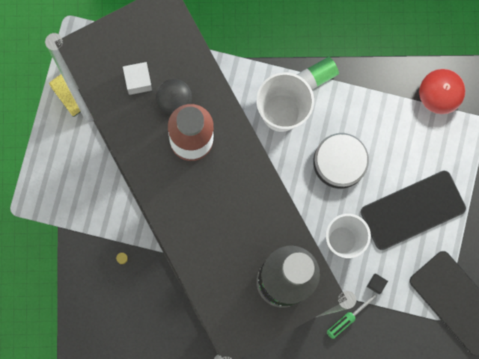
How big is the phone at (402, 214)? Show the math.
Physical size: about 15.3 cm
Endpoints: (370, 229), (457, 189)
Apparent size = sqrt((457 - 370)^2 + (229 - 189)^2) = 96 px
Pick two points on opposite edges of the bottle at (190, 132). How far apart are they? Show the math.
Physical size: about 4.9 cm
Endpoints: (168, 132), (212, 132)
Apparent size = 212 - 168 = 44 px
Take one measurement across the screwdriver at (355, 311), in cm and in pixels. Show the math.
Physical size: about 9.5 cm
Endpoints: (329, 335), (375, 295)
Apparent size = sqrt((375 - 329)^2 + (335 - 295)^2) = 61 px
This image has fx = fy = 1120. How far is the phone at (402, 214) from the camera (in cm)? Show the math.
Distance from the camera = focal length * physical size / apparent size = 1120 * 15.3 / 96 = 178.5 cm
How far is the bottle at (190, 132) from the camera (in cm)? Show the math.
Distance from the camera = focal length * physical size / apparent size = 1120 * 4.9 / 44 = 124.7 cm
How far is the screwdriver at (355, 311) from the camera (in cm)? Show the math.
Distance from the camera = focal length * physical size / apparent size = 1120 * 9.5 / 61 = 174.4 cm
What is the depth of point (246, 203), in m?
1.319
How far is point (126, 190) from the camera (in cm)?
175.4
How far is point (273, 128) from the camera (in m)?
1.733
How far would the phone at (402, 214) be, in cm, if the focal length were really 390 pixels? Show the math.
Distance from the camera = focal length * physical size / apparent size = 390 * 15.3 / 96 = 62.2 cm
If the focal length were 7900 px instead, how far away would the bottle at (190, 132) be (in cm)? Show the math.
Distance from the camera = focal length * physical size / apparent size = 7900 * 4.9 / 44 = 879.8 cm
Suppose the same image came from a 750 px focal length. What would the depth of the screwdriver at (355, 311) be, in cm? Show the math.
Distance from the camera = focal length * physical size / apparent size = 750 * 9.5 / 61 = 116.8 cm
